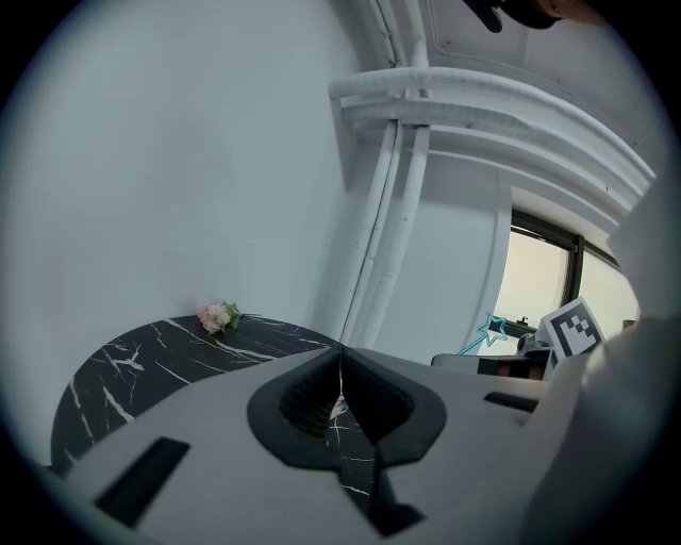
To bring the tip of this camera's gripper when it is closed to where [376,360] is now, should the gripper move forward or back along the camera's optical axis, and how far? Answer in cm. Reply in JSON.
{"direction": "back", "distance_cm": 2.8}

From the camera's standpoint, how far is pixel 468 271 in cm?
85.7

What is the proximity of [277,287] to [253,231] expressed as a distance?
33.7 cm

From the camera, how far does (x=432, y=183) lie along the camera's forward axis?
974 mm

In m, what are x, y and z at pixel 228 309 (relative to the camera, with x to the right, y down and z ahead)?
(-0.402, 0.137, 0.499)

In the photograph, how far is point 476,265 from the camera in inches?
33.01

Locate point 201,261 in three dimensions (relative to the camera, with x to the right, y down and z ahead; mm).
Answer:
(-488, -34, 461)

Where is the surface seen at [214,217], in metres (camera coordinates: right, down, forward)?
(-0.442, -0.187, 0.464)

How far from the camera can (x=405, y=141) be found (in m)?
0.887

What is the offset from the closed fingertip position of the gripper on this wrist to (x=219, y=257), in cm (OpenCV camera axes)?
(-46.2, -10.5, 41.0)

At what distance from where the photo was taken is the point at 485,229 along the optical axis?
0.817 m

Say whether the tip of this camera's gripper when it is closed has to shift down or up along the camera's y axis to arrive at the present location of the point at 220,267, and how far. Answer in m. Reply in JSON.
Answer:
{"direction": "up", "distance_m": 0.066}

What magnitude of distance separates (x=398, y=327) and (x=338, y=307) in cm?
43.9

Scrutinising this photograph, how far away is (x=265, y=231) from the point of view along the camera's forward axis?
2.241 feet

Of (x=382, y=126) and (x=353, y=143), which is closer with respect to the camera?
(x=382, y=126)

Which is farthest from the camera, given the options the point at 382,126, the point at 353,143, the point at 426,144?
the point at 353,143

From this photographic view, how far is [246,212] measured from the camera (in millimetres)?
572

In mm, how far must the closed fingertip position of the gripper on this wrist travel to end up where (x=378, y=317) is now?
770

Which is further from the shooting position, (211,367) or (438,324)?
(438,324)

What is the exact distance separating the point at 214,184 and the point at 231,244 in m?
0.229

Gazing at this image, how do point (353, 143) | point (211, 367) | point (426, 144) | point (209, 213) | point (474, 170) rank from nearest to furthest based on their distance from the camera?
point (211, 367) → point (209, 213) → point (426, 144) → point (474, 170) → point (353, 143)

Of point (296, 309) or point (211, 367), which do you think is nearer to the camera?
point (211, 367)

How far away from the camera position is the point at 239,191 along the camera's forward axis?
517mm

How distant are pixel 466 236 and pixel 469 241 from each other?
3.4 centimetres

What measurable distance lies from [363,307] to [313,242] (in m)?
0.516

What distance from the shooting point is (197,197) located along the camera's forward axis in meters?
0.390

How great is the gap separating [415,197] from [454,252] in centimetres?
44.2
